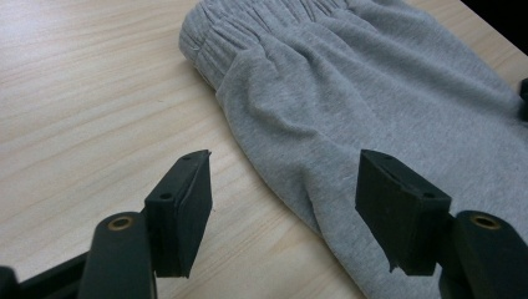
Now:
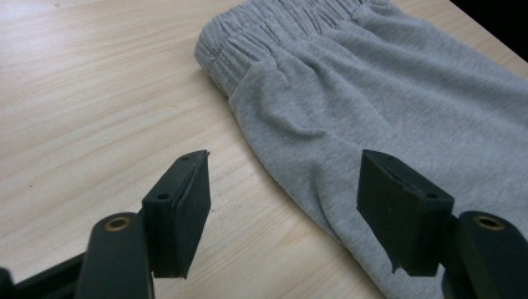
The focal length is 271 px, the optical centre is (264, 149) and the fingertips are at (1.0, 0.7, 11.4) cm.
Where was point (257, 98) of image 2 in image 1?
[244, 90]
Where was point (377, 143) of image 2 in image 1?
[370, 143]
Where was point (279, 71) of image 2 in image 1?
[268, 60]
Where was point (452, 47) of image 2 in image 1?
[450, 45]
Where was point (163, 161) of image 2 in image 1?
[146, 160]
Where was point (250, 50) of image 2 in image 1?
[236, 38]
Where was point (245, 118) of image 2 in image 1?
[232, 114]
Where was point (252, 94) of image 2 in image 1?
[238, 86]
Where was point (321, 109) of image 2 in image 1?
[314, 102]
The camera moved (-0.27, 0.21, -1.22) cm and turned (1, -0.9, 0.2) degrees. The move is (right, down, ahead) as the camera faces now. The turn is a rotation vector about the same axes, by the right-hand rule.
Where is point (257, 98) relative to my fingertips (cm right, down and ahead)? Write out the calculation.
In image 1: (244, 90)
Lens distortion: small
Without the rotation = (244, 90) rotated by (-1, 0.9, -0.2) degrees = (248, 95)
Shift in x = 248 - 257 = -9 px, too small to triangulate
Estimated depth ≈ 16.4 cm
Right of the camera = (x - centre x) * depth / focal length = (257 - 264) * 16.4 / 271 = -0.4 cm
Down from the camera = (y - centre y) * depth / focal length = (98 - 149) * 16.4 / 271 = -3.1 cm
From the fingertips = (right, down, depth) - fingertips = (-0.4, -3.1, 16.4) - (1.0, 0.7, 11.4) = (-1.4, -3.8, 5.0) cm
Between the fingers? no
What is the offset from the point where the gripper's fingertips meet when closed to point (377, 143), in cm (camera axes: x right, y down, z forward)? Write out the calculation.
In image 1: (370, 143)
Lens distortion: small
Without the rotation = (370, 143) rotated by (-1, 0.9, -0.2) degrees = (375, 147)
Shift in y = 147 - 143 = 4 px, too small to triangulate
Estimated depth ≈ 18.3 cm
Right of the camera = (x - centre x) * depth / focal length = (377 - 264) * 18.3 / 271 = 7.6 cm
Down from the camera = (y - centre y) * depth / focal length = (143 - 149) * 18.3 / 271 = -0.4 cm
From the fingertips = (right, down, depth) - fingertips = (7.6, -0.4, 18.3) - (1.0, 0.7, 11.4) = (6.6, -1.1, 6.9) cm
Between the fingers? no
